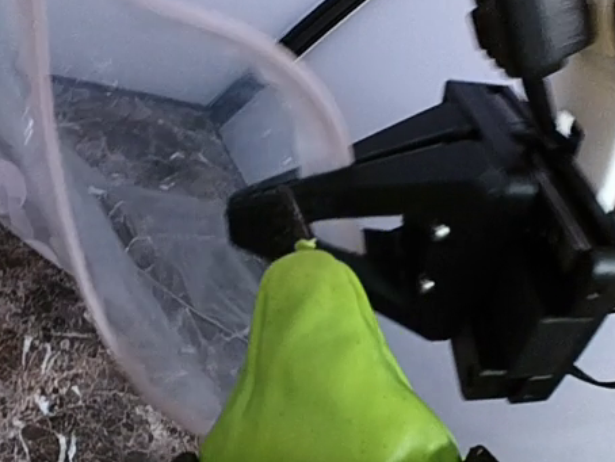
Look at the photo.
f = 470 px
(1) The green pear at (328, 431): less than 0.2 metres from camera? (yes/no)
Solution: Yes
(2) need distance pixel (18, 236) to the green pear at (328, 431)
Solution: 0.343 metres
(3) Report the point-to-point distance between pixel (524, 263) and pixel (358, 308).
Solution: 0.050 metres
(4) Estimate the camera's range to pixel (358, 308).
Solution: 0.097 metres
